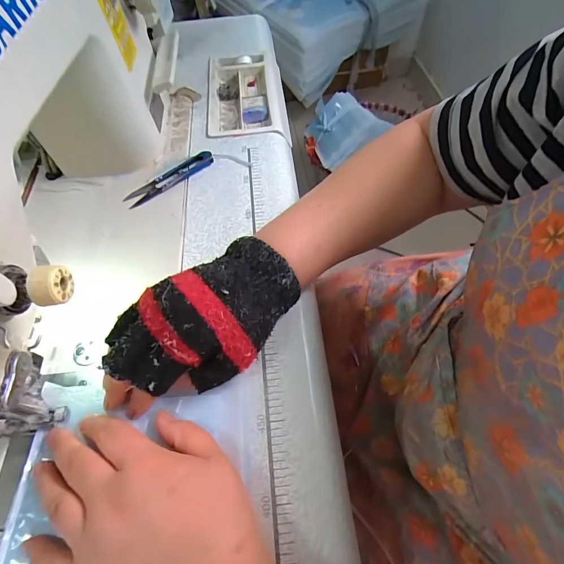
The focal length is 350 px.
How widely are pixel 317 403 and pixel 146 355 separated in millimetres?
126

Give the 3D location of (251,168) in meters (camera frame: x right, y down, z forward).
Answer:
(-0.034, -0.126, 0.386)

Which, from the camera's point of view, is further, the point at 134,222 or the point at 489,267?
the point at 134,222

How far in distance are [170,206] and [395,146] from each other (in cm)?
22.3

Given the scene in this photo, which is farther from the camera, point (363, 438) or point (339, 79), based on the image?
point (339, 79)

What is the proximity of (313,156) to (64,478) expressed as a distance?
1077mm

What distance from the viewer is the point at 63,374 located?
27.3 cm

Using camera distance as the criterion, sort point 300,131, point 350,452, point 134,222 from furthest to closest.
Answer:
point 300,131
point 350,452
point 134,222

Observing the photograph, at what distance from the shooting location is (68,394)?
26.1cm

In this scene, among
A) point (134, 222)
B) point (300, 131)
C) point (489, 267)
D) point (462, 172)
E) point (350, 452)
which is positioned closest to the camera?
point (489, 267)

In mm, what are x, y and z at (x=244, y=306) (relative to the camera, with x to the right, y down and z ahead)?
(-25, 16, 236)

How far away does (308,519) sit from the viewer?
8.57 inches

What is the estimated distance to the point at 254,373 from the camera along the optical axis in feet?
0.874

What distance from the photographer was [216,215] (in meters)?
0.354

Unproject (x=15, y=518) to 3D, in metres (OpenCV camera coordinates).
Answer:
(-0.170, 0.151, 0.222)

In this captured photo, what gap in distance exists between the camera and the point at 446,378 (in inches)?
13.17

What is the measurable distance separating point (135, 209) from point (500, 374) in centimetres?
34.8

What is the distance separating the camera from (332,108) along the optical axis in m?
1.100

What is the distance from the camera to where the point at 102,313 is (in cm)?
30.3

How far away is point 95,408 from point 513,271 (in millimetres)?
301

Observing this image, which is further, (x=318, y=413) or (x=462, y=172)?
(x=462, y=172)

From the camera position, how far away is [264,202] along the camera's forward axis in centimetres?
36.1

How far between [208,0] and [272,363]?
1655 mm
